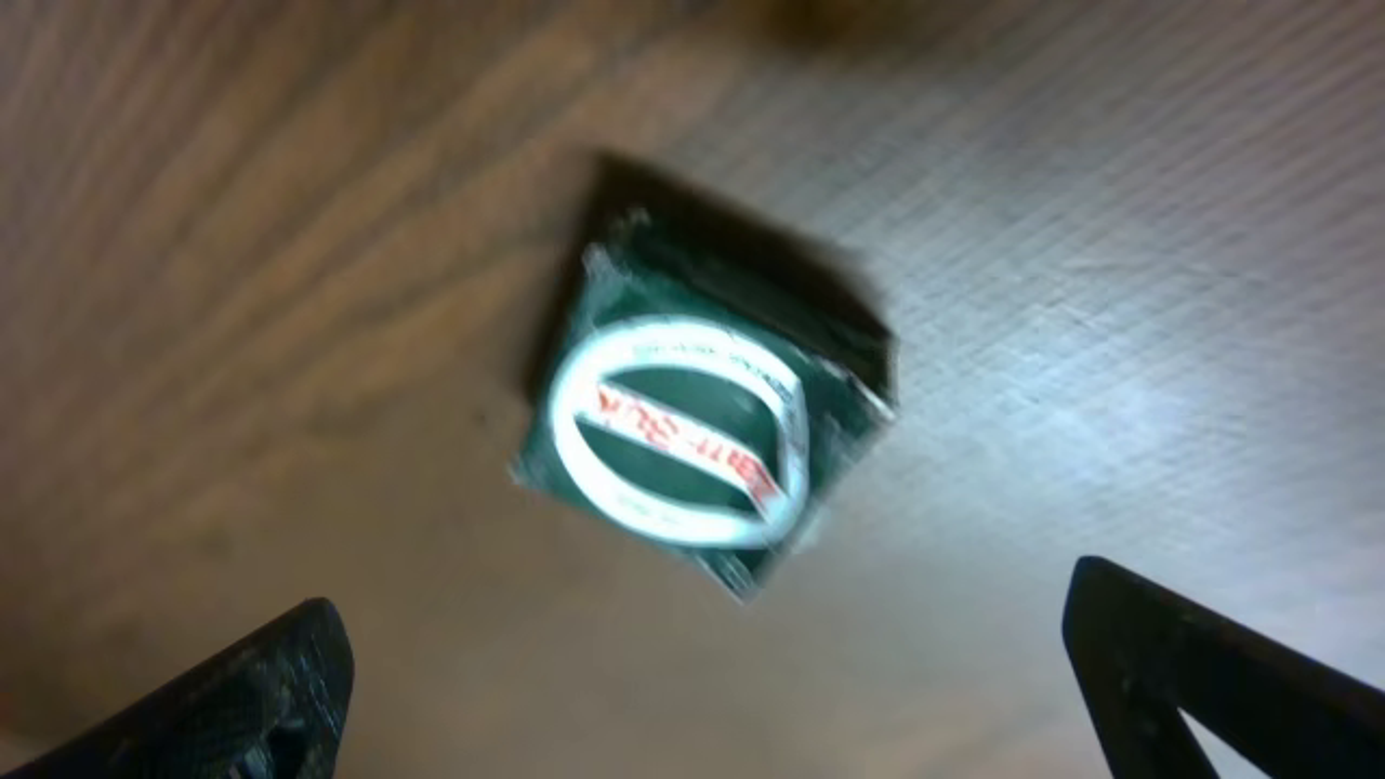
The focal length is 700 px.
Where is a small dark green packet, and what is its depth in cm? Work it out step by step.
Pixel: (719, 399)
Edges: (563, 341), (836, 476)
Size in the image = sqrt((836 - 563)^2 + (476 - 341)^2) = 305 px
Real size ≈ 5.9 cm
Distance from the camera = focal length * real size / size in the image = 700 * 5.9 / 305 = 13.5 cm
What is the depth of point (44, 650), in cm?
28.4
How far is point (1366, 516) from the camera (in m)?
0.149
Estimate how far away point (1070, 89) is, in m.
0.119
